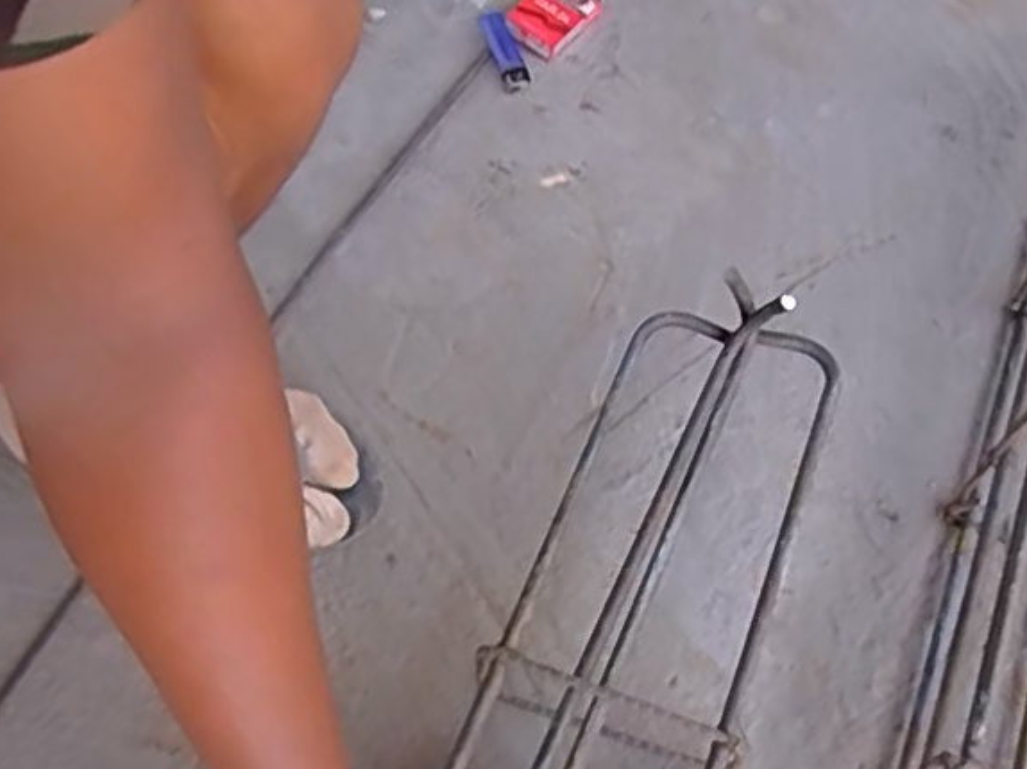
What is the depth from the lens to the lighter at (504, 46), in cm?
91.3
